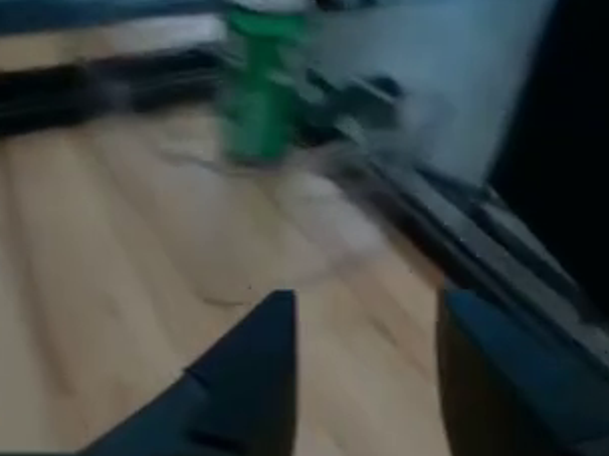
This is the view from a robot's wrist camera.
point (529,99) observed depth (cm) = 169.6
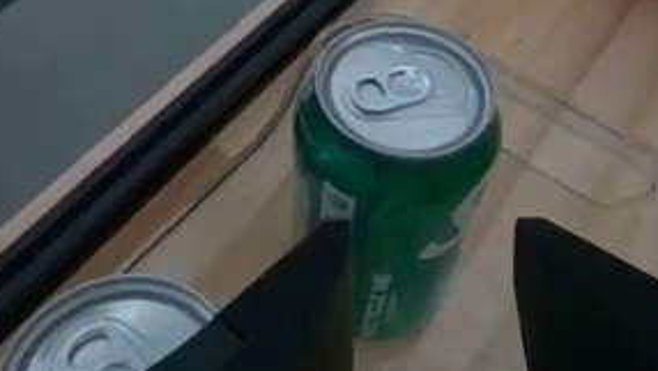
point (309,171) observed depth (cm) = 22.7
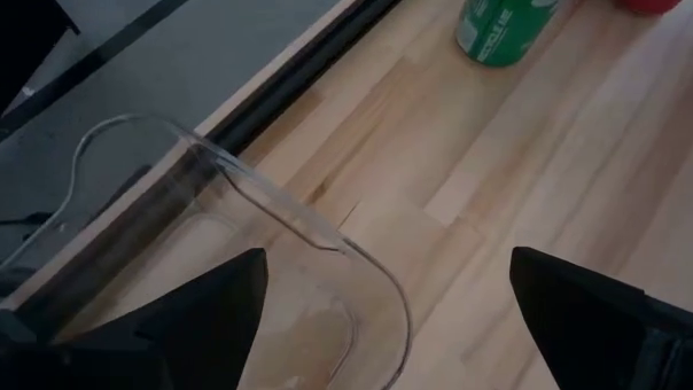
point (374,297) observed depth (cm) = 25.1
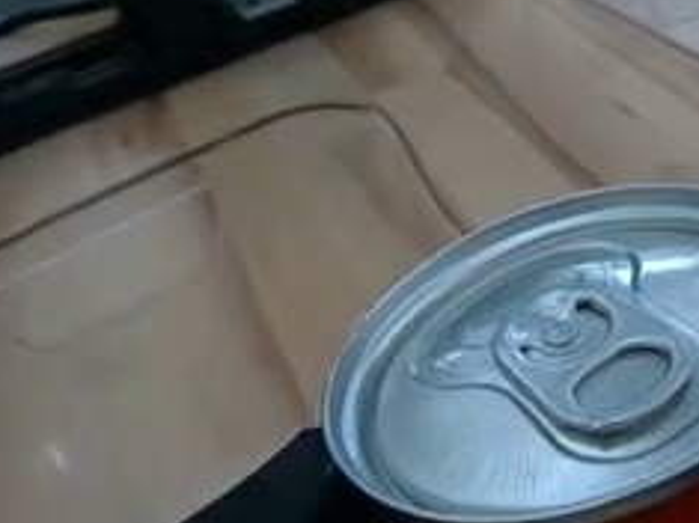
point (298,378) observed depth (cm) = 35.5
